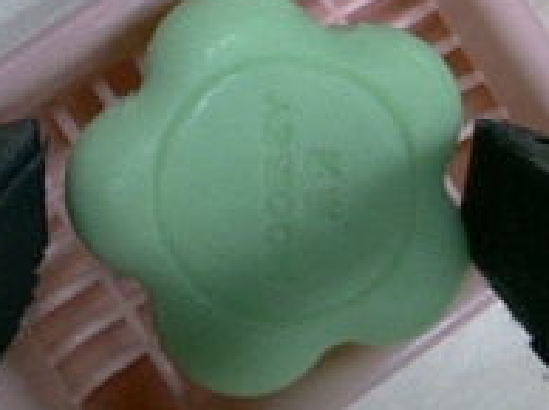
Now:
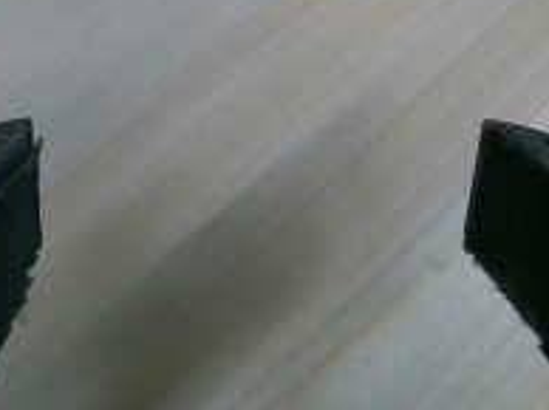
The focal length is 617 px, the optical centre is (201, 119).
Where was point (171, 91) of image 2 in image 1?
out of view
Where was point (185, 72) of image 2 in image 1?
out of view
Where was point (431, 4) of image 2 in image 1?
out of view
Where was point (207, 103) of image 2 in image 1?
out of view
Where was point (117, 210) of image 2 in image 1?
out of view
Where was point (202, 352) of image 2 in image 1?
out of view
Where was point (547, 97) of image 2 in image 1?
out of view
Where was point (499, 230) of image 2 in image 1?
on the gripper
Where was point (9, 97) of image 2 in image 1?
out of view
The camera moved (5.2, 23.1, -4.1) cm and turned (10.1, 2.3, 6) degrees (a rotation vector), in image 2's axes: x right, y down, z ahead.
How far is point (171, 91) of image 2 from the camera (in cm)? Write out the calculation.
Match in image 1: out of view, so can't triangulate
Depth: about 13.9 cm
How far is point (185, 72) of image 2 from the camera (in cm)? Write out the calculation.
Match in image 1: out of view, so can't triangulate
Depth: about 14.0 cm
